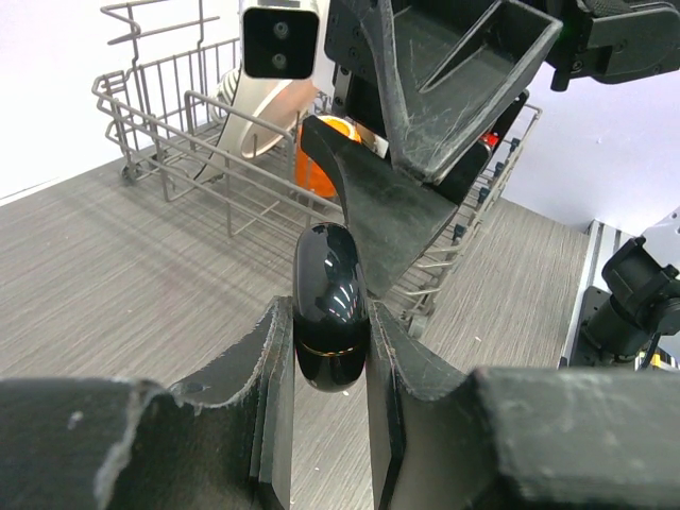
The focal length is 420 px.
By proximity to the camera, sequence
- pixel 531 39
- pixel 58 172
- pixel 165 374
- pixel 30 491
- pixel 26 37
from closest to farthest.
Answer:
pixel 30 491 < pixel 531 39 < pixel 165 374 < pixel 26 37 < pixel 58 172

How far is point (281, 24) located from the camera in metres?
0.223

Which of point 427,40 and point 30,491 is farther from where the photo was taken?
point 427,40

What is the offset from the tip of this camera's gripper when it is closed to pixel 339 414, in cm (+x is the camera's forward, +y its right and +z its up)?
(25.7, 0.2, -13.6)

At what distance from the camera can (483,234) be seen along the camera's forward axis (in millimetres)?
670

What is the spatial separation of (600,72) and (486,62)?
140 mm

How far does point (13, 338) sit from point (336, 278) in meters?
0.441

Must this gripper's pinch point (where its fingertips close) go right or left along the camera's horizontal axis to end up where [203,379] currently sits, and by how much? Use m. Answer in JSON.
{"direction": "left", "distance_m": 0.022}

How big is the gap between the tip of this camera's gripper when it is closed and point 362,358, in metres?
0.029

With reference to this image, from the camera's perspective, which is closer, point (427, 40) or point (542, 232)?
point (427, 40)

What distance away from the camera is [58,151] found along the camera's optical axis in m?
0.617

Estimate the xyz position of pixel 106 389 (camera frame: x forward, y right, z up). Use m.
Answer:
(0.034, -0.019, -0.011)

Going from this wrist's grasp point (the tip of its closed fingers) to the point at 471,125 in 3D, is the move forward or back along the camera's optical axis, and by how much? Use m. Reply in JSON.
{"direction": "back", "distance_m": 0.023}

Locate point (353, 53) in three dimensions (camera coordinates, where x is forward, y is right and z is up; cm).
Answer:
(20.0, 0.6, 9.8)

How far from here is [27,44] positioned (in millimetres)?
520

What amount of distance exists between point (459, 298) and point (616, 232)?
396 mm

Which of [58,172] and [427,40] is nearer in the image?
[427,40]

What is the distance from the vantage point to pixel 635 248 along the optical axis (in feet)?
1.470

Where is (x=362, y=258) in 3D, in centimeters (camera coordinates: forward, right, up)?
(17.9, 0.9, -0.1)

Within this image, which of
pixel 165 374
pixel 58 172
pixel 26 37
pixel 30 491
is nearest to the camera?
pixel 30 491

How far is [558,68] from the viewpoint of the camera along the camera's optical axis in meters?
0.239

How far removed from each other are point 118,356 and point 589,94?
0.755 meters

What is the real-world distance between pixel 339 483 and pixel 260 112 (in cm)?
40.3

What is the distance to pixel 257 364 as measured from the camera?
8.7 cm

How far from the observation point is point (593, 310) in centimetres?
55.7

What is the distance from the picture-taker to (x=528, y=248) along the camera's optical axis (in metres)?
0.663

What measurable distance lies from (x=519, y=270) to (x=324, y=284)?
56.7 centimetres
